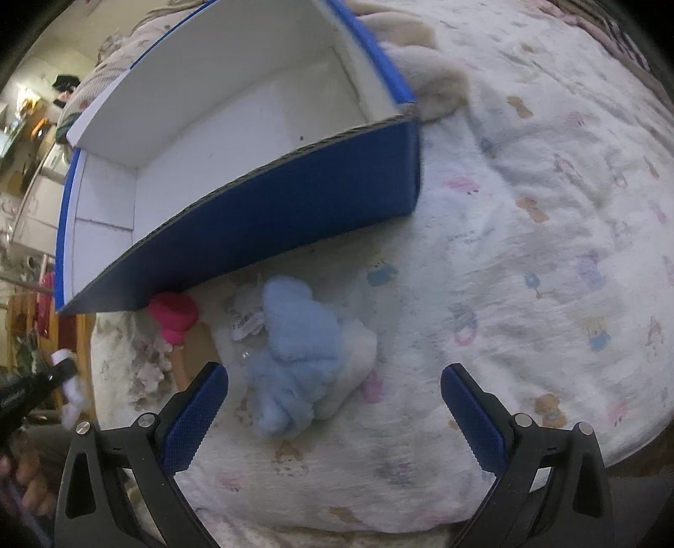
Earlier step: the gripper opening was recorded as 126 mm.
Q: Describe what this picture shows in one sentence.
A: A gripper's two jaws reach over a white patterned cloth holding an open blue and white box, a fluffy light blue item and a few other small things.
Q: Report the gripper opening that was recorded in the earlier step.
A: The recorded gripper opening was 126 mm.
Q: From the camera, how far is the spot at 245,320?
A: 18.7 cm, roughly.
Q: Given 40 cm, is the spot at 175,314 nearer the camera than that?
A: Yes
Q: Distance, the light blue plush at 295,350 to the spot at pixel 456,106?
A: It comes to 23.2 cm.
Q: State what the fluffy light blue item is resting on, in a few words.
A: On the white patterned cloth
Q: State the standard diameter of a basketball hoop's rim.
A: A standard basketball rim is 18 inches, or about 46 cm, in diameter.
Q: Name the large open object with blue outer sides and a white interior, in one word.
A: Box
